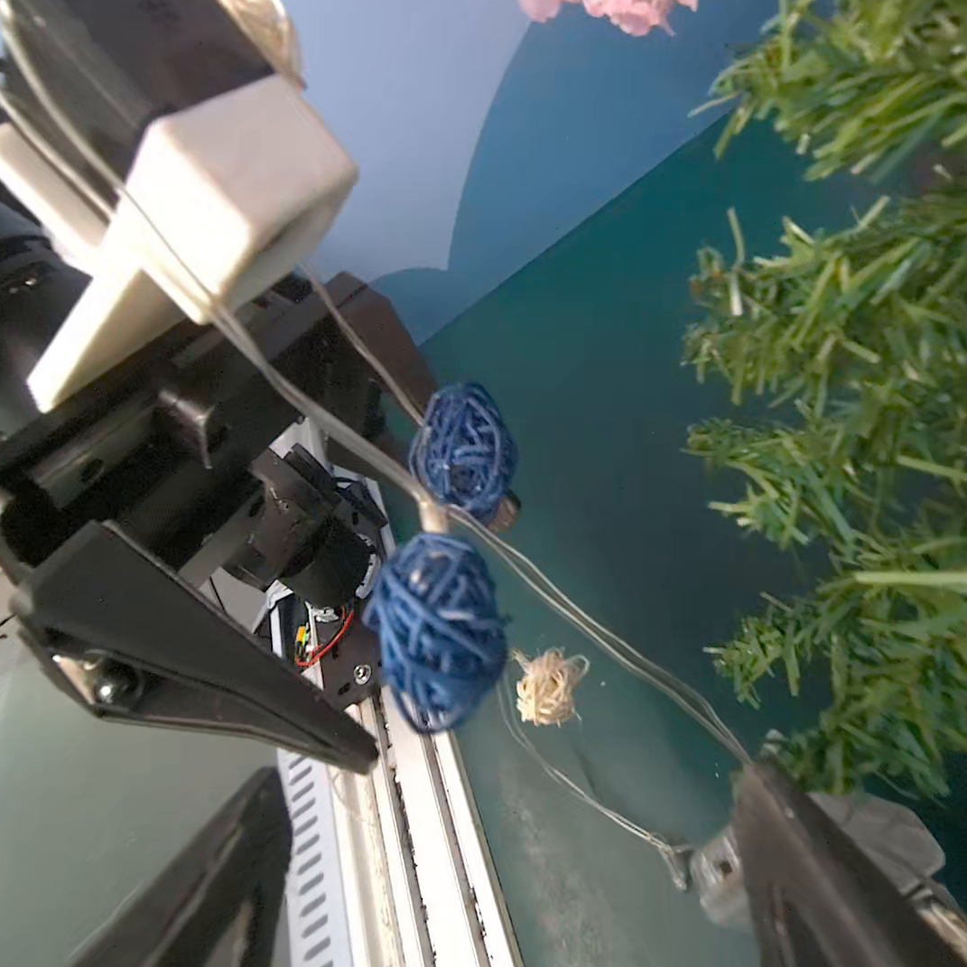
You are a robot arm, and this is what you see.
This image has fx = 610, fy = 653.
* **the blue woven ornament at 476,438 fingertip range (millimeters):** 84
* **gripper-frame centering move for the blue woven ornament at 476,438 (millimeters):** 11 left, 26 up
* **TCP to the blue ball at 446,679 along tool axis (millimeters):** 27
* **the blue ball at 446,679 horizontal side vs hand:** left
